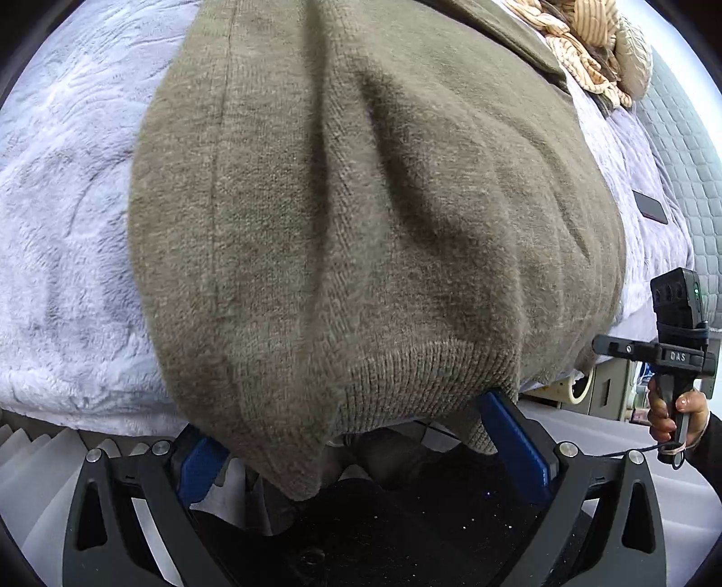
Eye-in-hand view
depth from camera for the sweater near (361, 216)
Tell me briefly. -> Seen from the camera, the sweater near (361, 216) lies at a depth of 0.069 meters.
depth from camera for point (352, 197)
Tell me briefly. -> Seen from the camera, point (352, 197) lies at a depth of 0.067 meters.
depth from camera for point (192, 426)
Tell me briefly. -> Seen from the camera, point (192, 426) lies at a depth of 0.070 meters.
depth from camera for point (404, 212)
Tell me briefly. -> Seen from the camera, point (404, 212) lies at a depth of 0.079 meters.
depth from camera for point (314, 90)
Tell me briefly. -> Seen from the camera, point (314, 90) lies at a depth of 0.065 meters.
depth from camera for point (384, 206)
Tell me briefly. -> Seen from the camera, point (384, 206) lies at a depth of 0.076 meters.
